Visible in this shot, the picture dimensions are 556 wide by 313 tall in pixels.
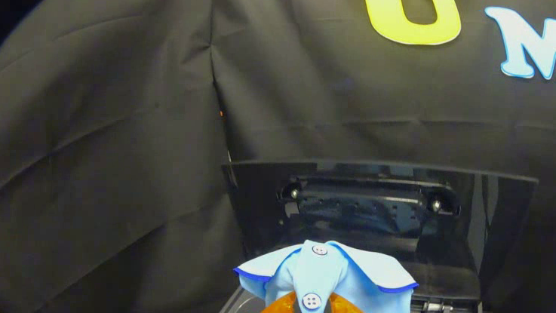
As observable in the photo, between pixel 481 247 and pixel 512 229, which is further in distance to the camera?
pixel 481 247

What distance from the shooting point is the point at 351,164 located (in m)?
0.240

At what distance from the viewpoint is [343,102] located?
0.700m

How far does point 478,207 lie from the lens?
17.6 centimetres

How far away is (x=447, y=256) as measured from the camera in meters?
0.208

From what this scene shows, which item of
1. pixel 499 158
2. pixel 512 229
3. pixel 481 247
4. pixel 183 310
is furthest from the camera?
pixel 183 310

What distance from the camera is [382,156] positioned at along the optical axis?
2.307 feet

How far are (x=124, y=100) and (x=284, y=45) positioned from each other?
484 millimetres

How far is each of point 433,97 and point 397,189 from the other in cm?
55.0

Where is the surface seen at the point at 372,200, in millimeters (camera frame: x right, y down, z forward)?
(94, 49, 231)

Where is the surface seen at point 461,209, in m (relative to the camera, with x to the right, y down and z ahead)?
(0.178, 0.053, 0.188)

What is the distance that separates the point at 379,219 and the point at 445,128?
55.4cm

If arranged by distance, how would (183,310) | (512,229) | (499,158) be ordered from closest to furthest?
(512,229) < (499,158) < (183,310)

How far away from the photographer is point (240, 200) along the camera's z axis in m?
0.331

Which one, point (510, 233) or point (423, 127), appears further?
point (423, 127)

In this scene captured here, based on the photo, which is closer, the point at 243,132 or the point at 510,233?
the point at 510,233

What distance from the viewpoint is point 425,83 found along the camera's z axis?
0.596 m

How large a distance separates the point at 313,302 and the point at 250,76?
0.730m

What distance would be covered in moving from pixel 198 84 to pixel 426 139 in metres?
0.706

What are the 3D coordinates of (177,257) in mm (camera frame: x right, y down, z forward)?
(-326, 338, 663)

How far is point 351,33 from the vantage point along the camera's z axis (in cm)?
63.4

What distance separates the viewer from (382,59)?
628 mm

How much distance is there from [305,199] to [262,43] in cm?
62.9
